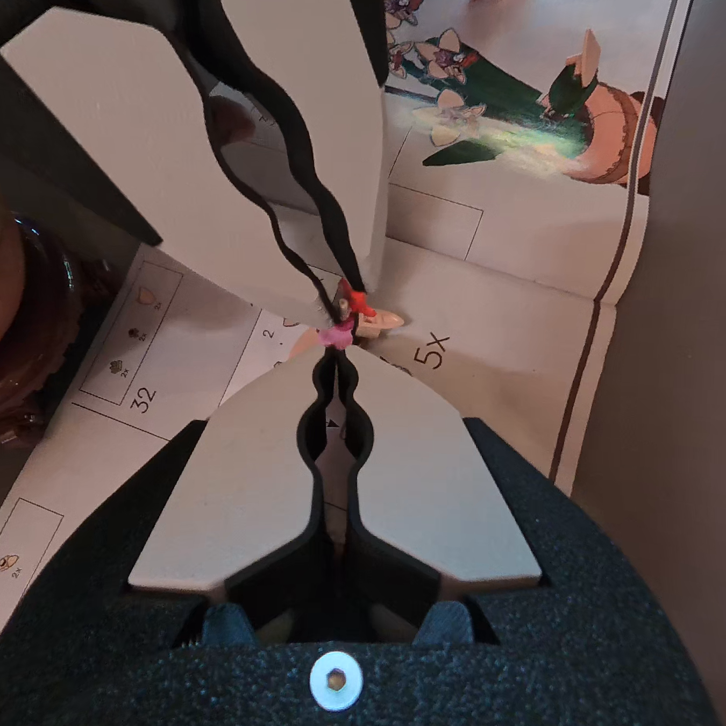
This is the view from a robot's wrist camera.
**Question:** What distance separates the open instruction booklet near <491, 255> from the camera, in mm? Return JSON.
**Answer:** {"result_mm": 170}

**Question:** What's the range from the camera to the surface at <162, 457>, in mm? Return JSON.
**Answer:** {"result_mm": 83}

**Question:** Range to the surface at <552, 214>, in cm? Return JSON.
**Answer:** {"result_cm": 17.5}

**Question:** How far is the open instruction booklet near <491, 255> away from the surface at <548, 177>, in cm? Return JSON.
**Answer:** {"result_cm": 4.2}

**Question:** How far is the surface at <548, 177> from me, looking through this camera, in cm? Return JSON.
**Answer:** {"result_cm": 18.0}

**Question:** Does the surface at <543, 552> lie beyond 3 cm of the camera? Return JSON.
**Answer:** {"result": true}

